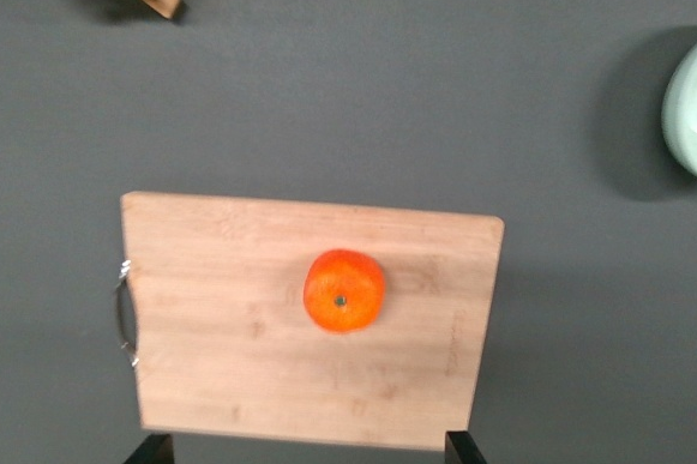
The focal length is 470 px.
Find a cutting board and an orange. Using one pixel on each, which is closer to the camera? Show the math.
Cutting board: at (236, 362), depth ≈ 44.9 cm
Orange: at (343, 293), depth ≈ 36.4 cm
Depths: 36.4 < 44.9
Answer: orange
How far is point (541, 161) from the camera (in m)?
0.39
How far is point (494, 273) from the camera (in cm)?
41.0
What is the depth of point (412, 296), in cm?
42.1
